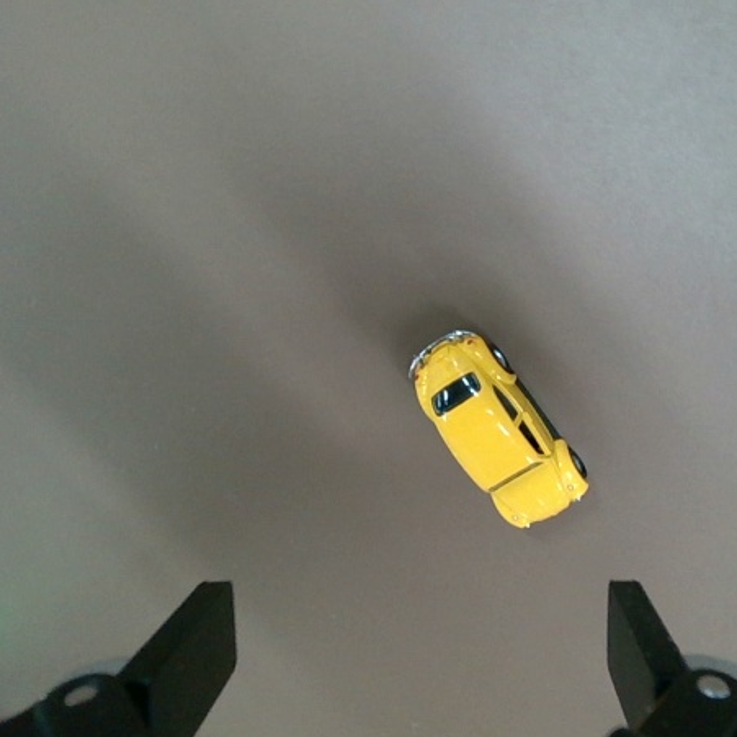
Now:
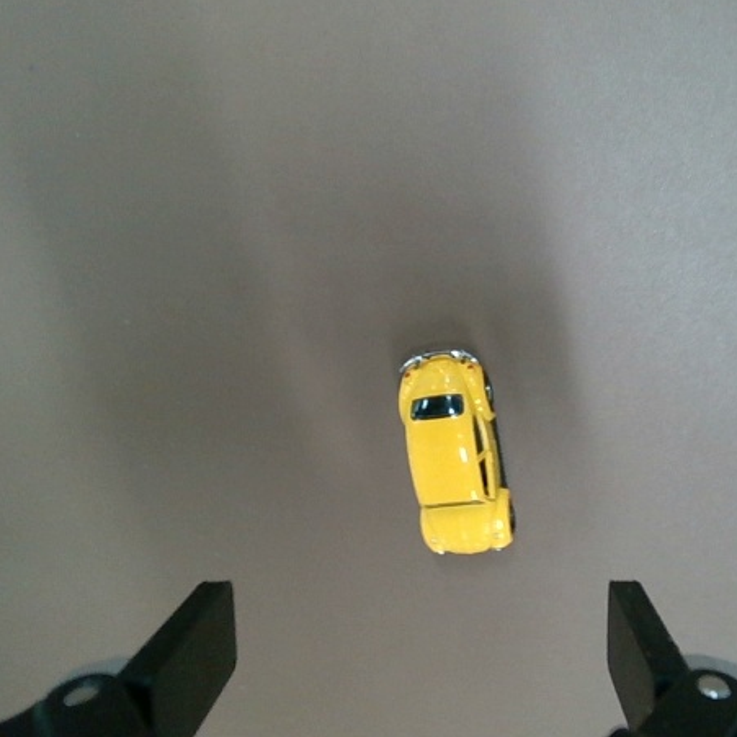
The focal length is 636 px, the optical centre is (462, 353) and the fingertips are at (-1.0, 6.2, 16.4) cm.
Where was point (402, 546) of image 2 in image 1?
[493, 533]
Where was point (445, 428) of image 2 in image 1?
[472, 410]
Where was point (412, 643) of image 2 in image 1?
[544, 619]
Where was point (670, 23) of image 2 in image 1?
out of view
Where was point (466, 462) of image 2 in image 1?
[508, 433]
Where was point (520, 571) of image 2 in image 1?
[613, 509]
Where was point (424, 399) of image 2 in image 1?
[442, 391]
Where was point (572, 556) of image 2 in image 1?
[656, 474]
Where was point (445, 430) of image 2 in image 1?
[473, 412]
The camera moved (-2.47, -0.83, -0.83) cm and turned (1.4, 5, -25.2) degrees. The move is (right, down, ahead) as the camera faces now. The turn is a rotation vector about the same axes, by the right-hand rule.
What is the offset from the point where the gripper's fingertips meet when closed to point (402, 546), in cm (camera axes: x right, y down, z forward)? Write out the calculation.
Same point in image 1: (493, 533)
Lens distortion: small
Without the rotation = (493, 533) rotated by (-1.4, -5, 25.2) degrees = (355, 534)
Parallax in x = 355 - 402 = -47 px
Pixels from centre = 355 - 462 = -107 px
Depth = (focal length * move right - pixels from centre * move ahead) / parallax = (636 * (-2.47) - (-107) * (-0.83)) / (-47) = (-1570.92 - 88.81) / (-47) = -1659.73 / (-47) = 35.3 cm
Right of the camera = (x - centre x) * depth / focal length = (402 - 462) * 35.3 / 636 = -3.3 cm
Down from the camera = (y - centre y) * depth / focal length = (546 - 353) * 35.3 / 636 = 10.7 cm
From the fingertips = (right, down, depth) - fingertips = (-3.3, 10.7, 35.3) - (-1.0, 6.2, 16.4) = (-2.3, 4.5, 18.9) cm
Is that point where the fingertips would close? no
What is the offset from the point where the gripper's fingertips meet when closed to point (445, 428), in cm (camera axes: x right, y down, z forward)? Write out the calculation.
Same point in image 1: (472, 410)
Lens distortion: small
Without the rotation = (472, 410) rotated by (-1.4, -5, 25.2) degrees = (389, 412)
Parallax in x = 389 - 445 = -56 px
Pixels from centre = 389 - 462 = -73 px
Depth = (focal length * move right - pixels from centre * move ahead) / parallax = (636 * (-2.47) - (-73) * (-0.83)) / (-56) = (-1570.92 - 60.59) / (-56) = -1631.51 / (-56) = 29.1 cm
Right of the camera = (x - centre x) * depth / focal length = (445 - 462) * 29.1 / 636 = -0.8 cm
Down from the camera = (y - centre y) * depth / focal length = (428 - 353) * 29.1 / 636 = 3.4 cm
From the fingertips = (right, down, depth) - fingertips = (-0.8, 3.4, 29.1) - (-1.0, 6.2, 16.4) = (0.2, -2.8, 12.7) cm
Is that point where the fingertips would close? no
